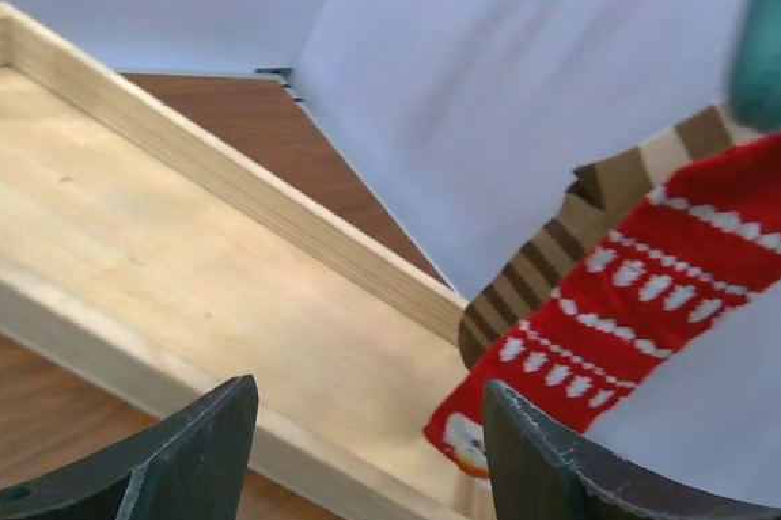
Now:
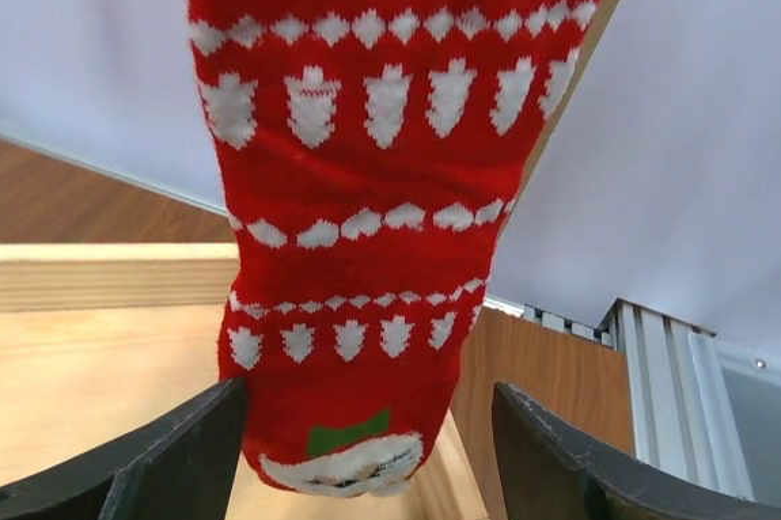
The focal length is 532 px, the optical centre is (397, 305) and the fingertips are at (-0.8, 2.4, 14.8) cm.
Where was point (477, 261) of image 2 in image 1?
[640, 372]
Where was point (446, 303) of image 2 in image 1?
[613, 384]
